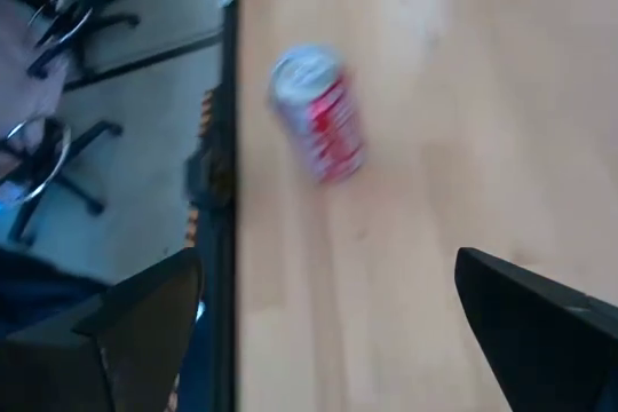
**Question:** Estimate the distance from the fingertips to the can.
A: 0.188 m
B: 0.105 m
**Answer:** A: 0.188 m

